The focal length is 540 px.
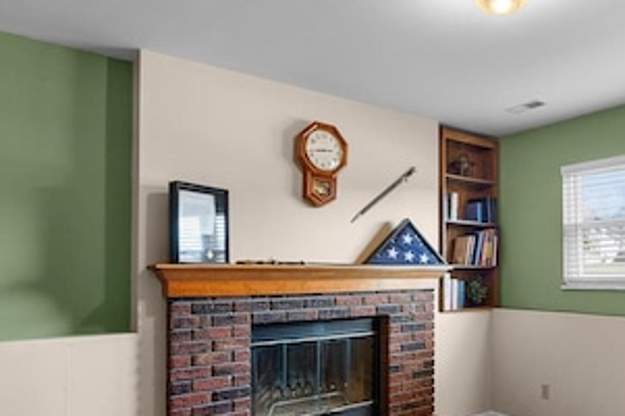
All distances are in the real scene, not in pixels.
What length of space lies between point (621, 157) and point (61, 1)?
3.26 metres

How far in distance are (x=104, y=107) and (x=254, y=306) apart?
1.33 metres

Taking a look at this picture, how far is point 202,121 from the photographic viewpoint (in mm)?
3302

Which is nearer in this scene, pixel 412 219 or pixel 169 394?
pixel 169 394

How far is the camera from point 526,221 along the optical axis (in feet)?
13.4

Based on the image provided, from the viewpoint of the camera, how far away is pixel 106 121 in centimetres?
328

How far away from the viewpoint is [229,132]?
11.1 ft

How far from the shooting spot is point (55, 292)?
3067 mm

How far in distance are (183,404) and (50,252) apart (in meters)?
1.02

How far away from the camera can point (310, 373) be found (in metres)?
3.44

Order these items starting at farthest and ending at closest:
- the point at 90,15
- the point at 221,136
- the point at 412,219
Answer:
the point at 412,219, the point at 221,136, the point at 90,15

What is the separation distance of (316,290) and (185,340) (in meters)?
0.82

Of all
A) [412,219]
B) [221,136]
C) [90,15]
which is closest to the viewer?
[90,15]

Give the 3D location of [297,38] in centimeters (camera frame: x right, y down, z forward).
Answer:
(-3, -83, 287)

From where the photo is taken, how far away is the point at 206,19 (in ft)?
9.06

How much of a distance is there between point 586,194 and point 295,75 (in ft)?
7.24

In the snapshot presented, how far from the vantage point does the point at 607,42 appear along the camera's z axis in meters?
2.54

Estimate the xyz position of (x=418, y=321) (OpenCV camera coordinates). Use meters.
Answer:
(0.78, 0.82, 3.74)

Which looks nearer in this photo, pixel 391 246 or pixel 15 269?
pixel 15 269

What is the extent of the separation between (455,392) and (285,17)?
287cm

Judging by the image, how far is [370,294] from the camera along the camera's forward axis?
11.8 feet

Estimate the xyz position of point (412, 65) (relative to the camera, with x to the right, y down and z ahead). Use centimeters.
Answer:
(59, -79, 308)
